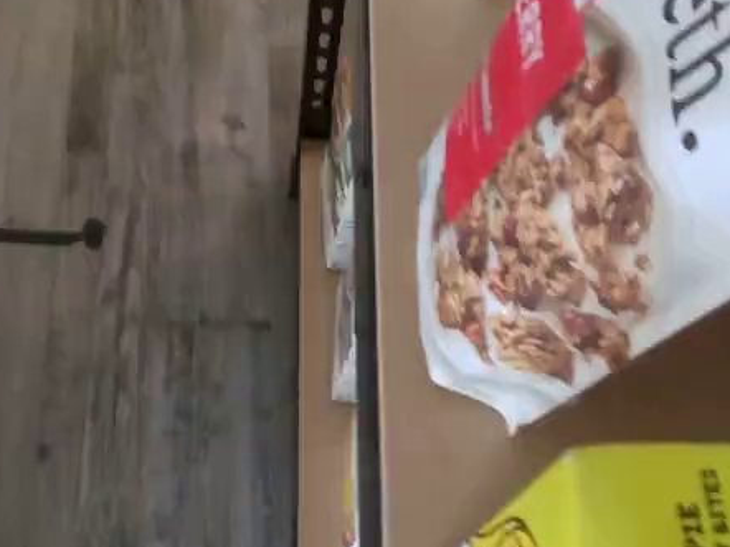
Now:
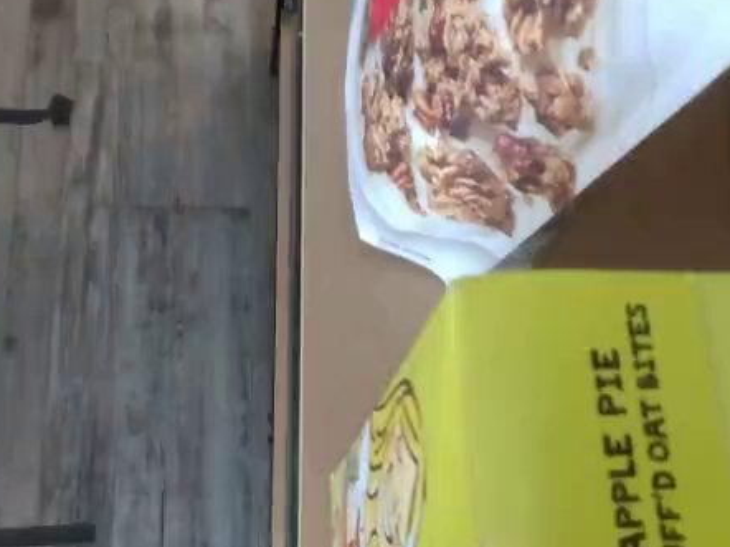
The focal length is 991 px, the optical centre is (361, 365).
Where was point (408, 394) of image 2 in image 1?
[520, 529]
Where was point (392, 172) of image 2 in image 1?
[465, 330]
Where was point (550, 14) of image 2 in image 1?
[612, 227]
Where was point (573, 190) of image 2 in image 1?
[628, 355]
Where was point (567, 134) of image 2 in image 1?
[623, 313]
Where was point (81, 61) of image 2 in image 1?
[113, 187]
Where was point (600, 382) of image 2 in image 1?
[685, 528]
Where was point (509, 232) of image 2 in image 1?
[569, 381]
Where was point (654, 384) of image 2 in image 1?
[726, 529]
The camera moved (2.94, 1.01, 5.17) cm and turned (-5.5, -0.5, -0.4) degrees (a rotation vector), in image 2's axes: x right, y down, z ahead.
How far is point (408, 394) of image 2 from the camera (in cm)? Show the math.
Same point in image 1: (520, 529)
Lens distortion: small
Corrected for the turn = (520, 529) rotated by (5.5, 0.5, 0.4) degrees = (526, 434)
Disparity in x = 526 - 408 = 118 px
Pixels from centre = 526 - 361 = 165 px
Depth = (focal length · move right - pixels from centre · move ahead) / disparity = (991 · 2.94 - 165 · 5.17) / 118 = (2913.54 - 853.05) / 118 = 2060.49 / 118 = 17.5 cm
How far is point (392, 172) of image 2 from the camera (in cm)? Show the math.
Same point in image 1: (465, 330)
Lens distortion: small
Corrected for the turn = (465, 330) rotated by (5.5, 0.5, 0.4) degrees = (475, 235)
Disparity in x = 475 - 392 = 83 px
Pixels from centre = 475 - 361 = 114 px
Depth = (focal length · move right - pixels from centre · move ahead) / disparity = (991 · 2.94 - 114 · 5.17) / 83 = (2913.54 - 589.38) / 83 = 2324.16 / 83 = 28.0 cm
